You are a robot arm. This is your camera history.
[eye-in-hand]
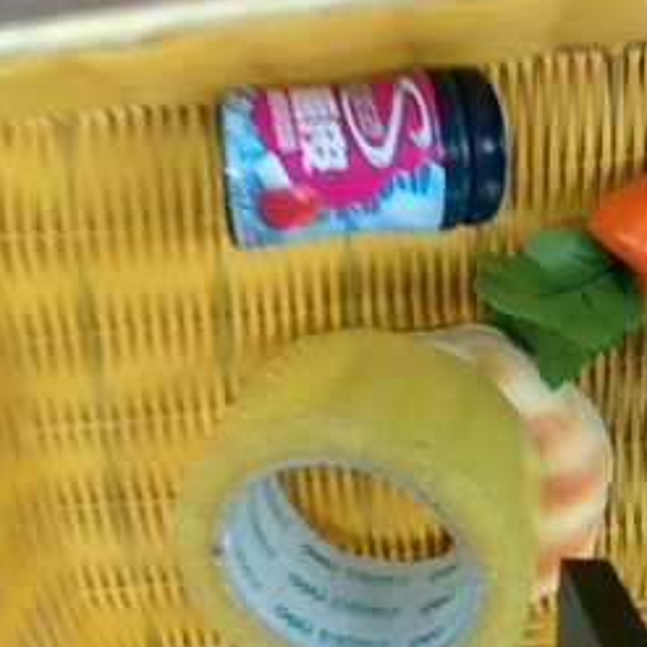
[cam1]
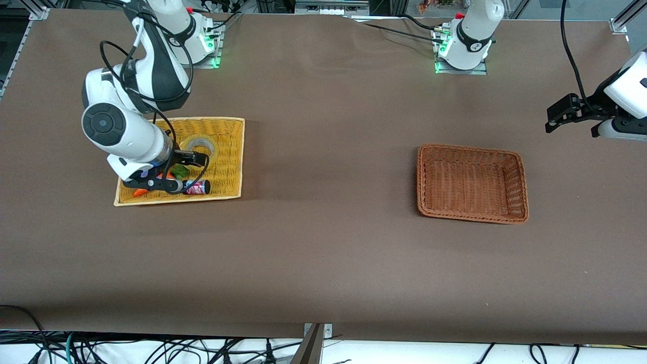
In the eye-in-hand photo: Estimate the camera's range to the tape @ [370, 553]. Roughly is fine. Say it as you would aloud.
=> thirty-eight centimetres
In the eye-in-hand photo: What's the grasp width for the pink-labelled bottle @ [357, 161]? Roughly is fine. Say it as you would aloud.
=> four centimetres
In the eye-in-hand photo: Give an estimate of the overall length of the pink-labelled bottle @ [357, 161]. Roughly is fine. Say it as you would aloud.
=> eight centimetres
